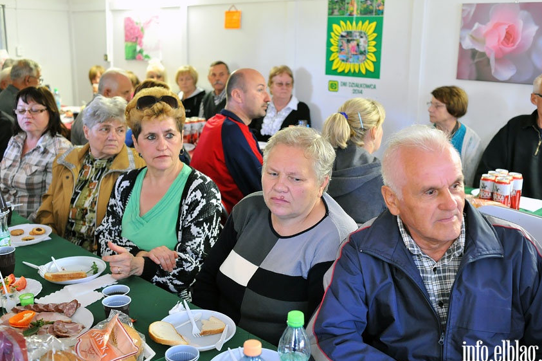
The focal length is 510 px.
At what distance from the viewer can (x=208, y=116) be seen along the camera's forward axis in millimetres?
6893

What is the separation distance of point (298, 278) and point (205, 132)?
204 centimetres

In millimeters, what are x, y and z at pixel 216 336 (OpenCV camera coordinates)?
(-180, 512, 1688)

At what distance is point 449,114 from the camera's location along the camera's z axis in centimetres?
438

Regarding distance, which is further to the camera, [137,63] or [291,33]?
[137,63]

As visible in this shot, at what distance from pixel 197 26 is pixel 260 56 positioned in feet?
4.19

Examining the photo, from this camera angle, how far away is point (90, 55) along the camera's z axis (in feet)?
29.8

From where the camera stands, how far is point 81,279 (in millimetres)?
2068

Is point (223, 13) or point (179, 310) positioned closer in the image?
point (179, 310)

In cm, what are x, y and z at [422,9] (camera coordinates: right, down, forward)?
(139, -158, 473)

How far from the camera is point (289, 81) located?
5.82 m

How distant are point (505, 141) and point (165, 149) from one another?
287 cm

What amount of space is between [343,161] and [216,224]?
919mm

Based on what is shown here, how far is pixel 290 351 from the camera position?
1.40 m

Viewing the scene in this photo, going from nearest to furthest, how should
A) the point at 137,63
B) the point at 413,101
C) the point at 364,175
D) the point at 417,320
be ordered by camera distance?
the point at 417,320 < the point at 364,175 < the point at 413,101 < the point at 137,63

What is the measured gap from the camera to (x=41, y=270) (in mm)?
2175

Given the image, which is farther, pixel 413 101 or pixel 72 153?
pixel 413 101

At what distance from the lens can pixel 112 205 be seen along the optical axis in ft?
8.62

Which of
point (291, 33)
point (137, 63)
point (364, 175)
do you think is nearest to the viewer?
point (364, 175)

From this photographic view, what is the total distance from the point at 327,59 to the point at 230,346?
177 inches

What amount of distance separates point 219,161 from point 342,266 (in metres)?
2.05

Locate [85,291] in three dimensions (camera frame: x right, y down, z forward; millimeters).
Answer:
(-723, 433, 1999)

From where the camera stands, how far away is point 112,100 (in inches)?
125
